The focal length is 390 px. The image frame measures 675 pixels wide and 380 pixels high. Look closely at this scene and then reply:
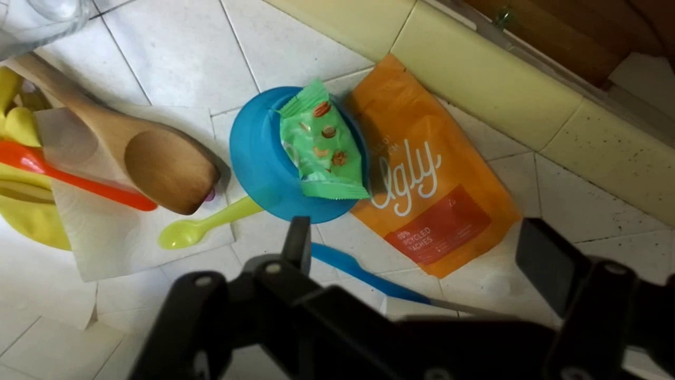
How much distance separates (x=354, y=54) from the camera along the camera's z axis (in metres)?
0.315

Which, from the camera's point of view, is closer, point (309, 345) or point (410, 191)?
point (309, 345)

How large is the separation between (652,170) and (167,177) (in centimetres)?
43.7

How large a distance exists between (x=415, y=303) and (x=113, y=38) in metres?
0.386

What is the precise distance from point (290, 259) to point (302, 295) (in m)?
0.027

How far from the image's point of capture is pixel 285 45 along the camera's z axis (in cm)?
31.9

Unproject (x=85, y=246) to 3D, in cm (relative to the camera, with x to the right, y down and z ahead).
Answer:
(-27.3, 6.0, 41.8)

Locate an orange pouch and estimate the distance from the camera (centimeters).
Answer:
(443, 174), 32.8 centimeters

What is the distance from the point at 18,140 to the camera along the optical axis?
13.70 inches

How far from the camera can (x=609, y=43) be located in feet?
3.611

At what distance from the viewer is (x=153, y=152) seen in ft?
1.218

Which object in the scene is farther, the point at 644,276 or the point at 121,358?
the point at 121,358

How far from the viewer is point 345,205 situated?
330 millimetres

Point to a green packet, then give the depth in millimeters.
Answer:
[322, 148], 297 millimeters

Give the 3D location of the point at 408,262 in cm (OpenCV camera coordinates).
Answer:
(7.5, 7.7, 41.8)

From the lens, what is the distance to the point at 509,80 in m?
0.305

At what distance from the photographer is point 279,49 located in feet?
1.057

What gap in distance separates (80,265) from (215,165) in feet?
0.662

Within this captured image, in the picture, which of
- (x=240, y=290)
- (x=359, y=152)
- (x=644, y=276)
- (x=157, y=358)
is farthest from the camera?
(x=644, y=276)
